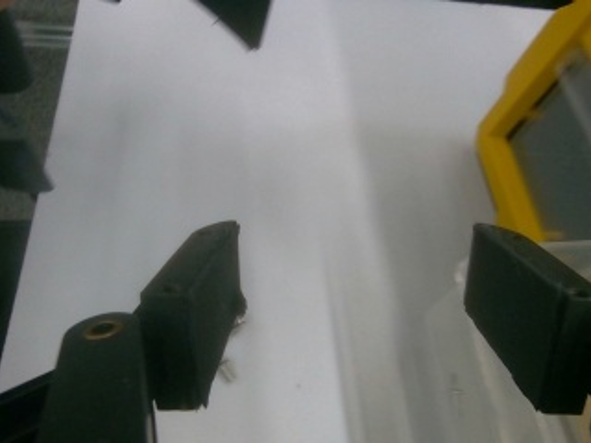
- straight-line distance the spot at (366, 71) to the spot at (407, 283) (centimeters): 19
- the spot at (313, 366) range from camera (centimeters): 22
- nearest to cam (the spot at (366, 71)|the spot at (547, 168)): spot at (547, 168)
- the spot at (418, 272) depth estimate (centimeters): 25
- farther item, the spot at (569, 82) vs the spot at (490, 161): spot at (490, 161)
- range the spot at (569, 82) to the spot at (418, 272) (centimeters): 14
- range the spot at (313, 366) to the spot at (490, 161) (centimeters): 19
